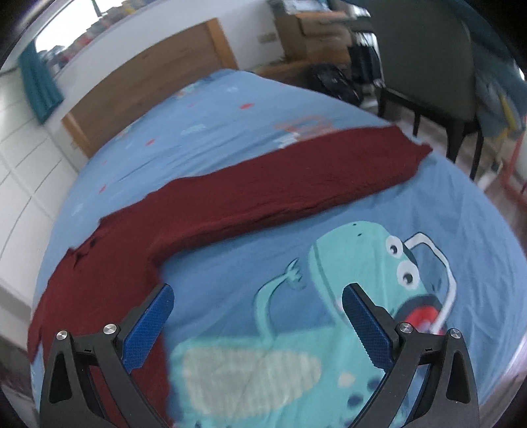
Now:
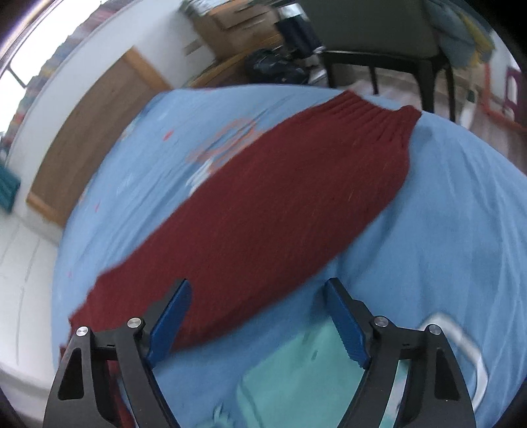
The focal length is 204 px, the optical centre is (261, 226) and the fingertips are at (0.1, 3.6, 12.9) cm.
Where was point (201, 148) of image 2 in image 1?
[288, 124]
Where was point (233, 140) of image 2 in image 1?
[315, 127]
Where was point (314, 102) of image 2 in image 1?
[373, 124]
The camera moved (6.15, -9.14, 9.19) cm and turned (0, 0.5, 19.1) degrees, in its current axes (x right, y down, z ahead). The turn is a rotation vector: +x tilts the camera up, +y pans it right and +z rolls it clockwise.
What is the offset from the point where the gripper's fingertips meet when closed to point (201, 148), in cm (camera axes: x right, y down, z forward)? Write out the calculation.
Same point in image 1: (288, 124)
Lens distortion: too large to triangulate
Depth by eye ~ 25.4 cm
Right of the camera ~ -8.1 cm
Down from the camera ~ -10.6 cm
Offset = (right, down, depth) - fingertips = (-8.1, -10.6, 25.4) - (0.1, 3.6, 12.9) = (-8.2, -14.2, 12.5) cm
Would the fingertips close on that exact spot? no
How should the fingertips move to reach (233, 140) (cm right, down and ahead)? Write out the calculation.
Same point in image 1: (315, 127)
Lens distortion: too large to triangulate
Depth by eye ~ 22.0 cm
Right of the camera ~ -3.2 cm
Down from the camera ~ -10.0 cm
Offset = (right, down, depth) - fingertips = (-3.2, -10.0, 22.0) - (0.1, 3.6, 12.9) = (-3.3, -13.6, 9.1) cm
Would the fingertips close on that exact spot? no
